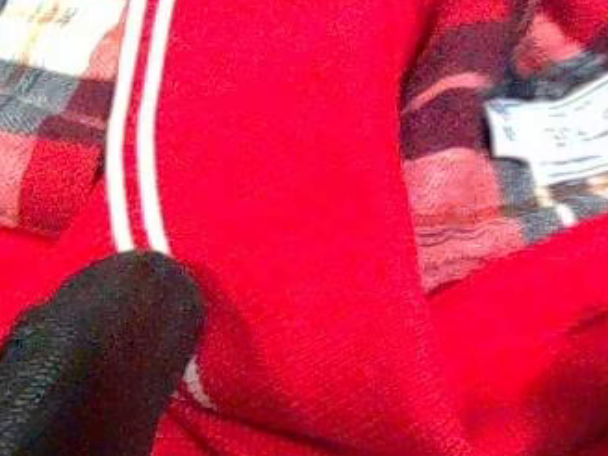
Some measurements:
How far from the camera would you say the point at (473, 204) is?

approx. 12.5 centimetres

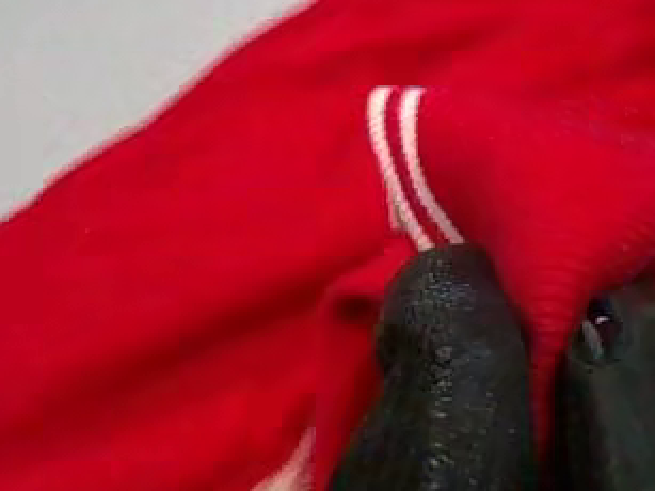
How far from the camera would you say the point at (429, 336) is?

approx. 6.9 centimetres

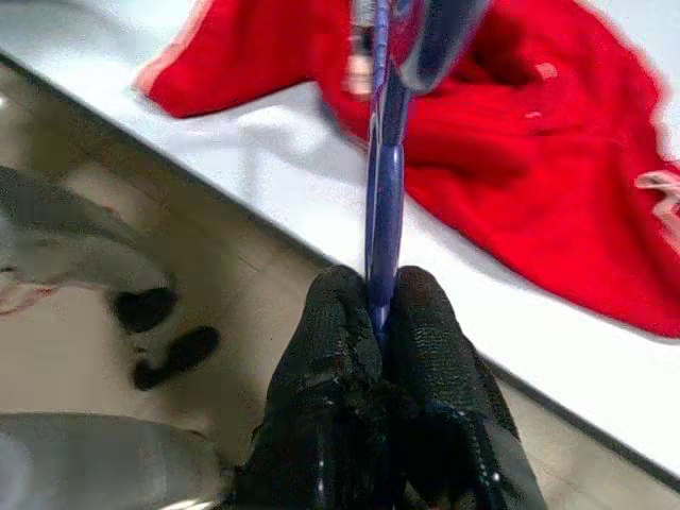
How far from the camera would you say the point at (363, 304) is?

approx. 7.8 centimetres

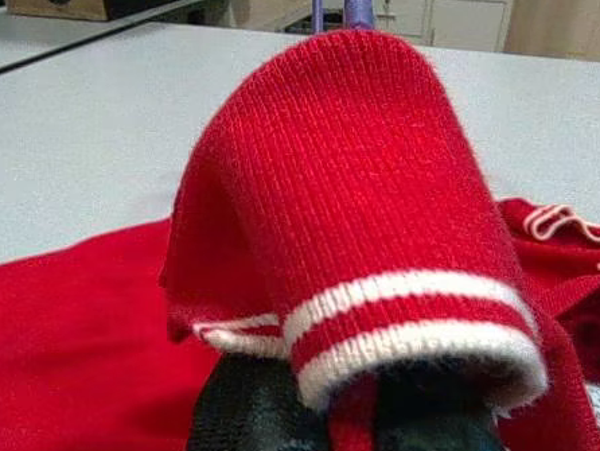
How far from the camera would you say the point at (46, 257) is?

approx. 29.1 centimetres

